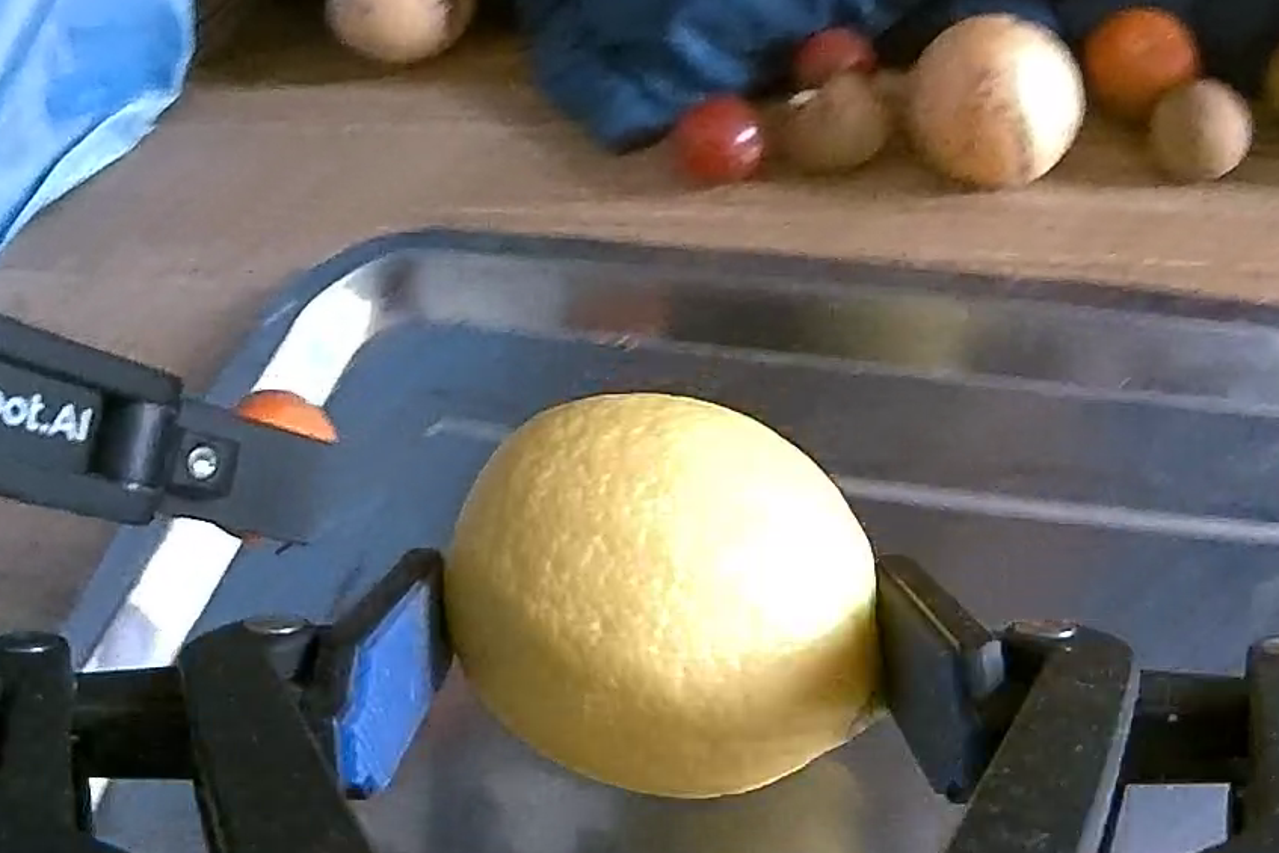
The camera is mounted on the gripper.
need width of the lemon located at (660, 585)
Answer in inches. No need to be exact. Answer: Around 2 inches, I'd say.
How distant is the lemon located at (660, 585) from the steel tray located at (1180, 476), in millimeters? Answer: Estimated: 149 millimeters.
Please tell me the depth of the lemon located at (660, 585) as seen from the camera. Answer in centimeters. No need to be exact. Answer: Roughly 12 centimeters from the viewpoint.
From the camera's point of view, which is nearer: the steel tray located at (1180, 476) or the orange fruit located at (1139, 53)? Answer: The closer one is the steel tray.
